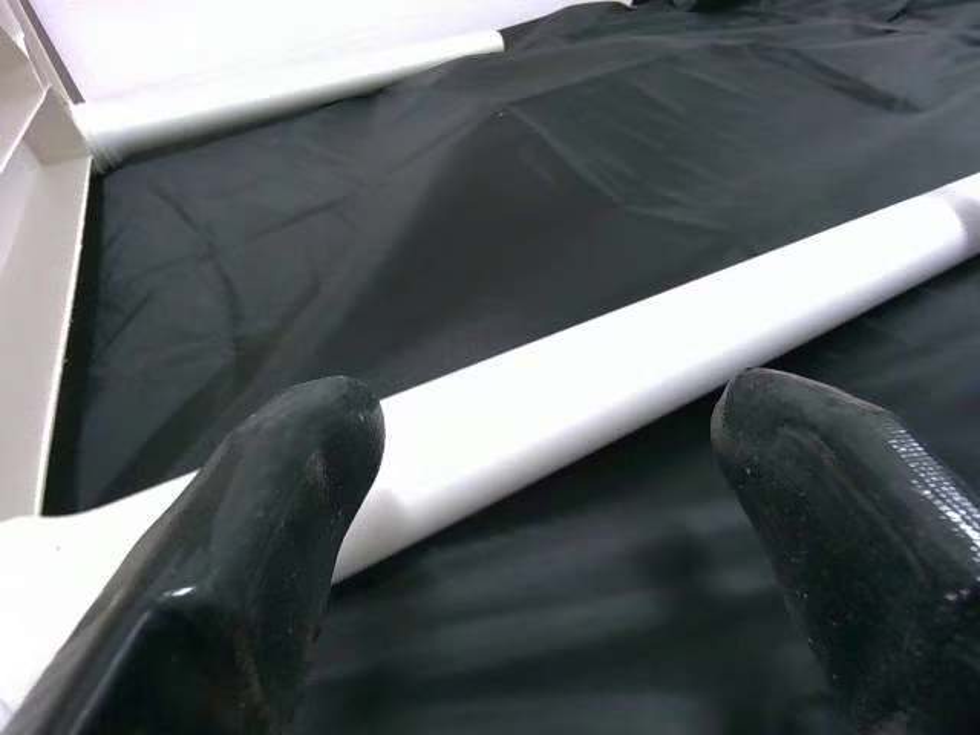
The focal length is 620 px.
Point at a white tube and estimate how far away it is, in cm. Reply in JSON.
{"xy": [124, 126], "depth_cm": 44.7}
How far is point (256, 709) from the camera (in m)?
0.062
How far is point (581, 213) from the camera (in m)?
0.291
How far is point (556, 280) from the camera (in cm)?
24.2
